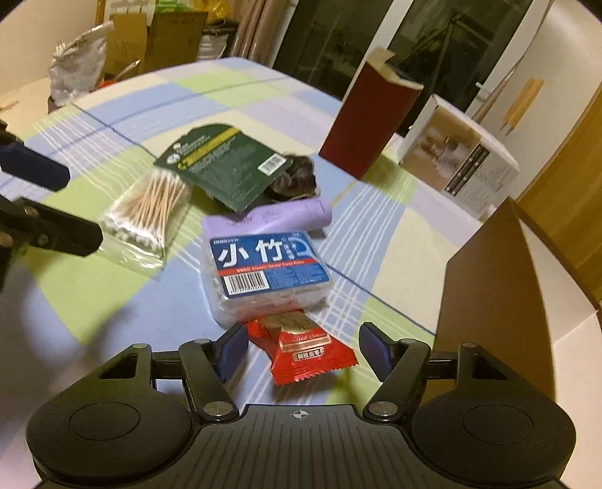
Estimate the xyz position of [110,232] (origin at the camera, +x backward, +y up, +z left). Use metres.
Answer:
(-0.186, 0.022, 0.151)

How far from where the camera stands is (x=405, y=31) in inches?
43.42

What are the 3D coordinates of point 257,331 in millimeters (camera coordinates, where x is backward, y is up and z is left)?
(-172, -45, 27)

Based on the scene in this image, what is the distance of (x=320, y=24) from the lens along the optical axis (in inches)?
50.21

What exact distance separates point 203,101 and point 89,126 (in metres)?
0.18

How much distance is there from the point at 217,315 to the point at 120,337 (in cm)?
6.7

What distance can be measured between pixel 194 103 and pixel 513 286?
44.7 cm

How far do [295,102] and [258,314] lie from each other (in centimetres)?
44.7

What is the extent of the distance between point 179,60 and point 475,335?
4.634 ft

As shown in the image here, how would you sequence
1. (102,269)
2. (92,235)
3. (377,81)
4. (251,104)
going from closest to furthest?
1. (92,235)
2. (102,269)
3. (377,81)
4. (251,104)

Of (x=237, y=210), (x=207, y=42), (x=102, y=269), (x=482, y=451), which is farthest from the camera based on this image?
(x=207, y=42)

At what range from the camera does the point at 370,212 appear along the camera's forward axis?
12.67 inches

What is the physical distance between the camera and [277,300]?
17.7cm

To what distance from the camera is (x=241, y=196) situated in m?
0.23

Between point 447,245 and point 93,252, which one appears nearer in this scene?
point 93,252

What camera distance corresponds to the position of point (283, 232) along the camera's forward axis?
0.760 ft

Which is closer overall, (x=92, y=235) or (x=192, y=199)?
(x=92, y=235)

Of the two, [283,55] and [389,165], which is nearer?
[389,165]

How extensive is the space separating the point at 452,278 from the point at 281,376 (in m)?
0.23

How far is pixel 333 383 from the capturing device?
18.0 centimetres

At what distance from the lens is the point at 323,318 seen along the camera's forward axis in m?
0.21

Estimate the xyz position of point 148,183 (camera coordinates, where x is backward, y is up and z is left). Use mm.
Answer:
(-212, 66, 131)

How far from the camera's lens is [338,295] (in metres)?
0.23
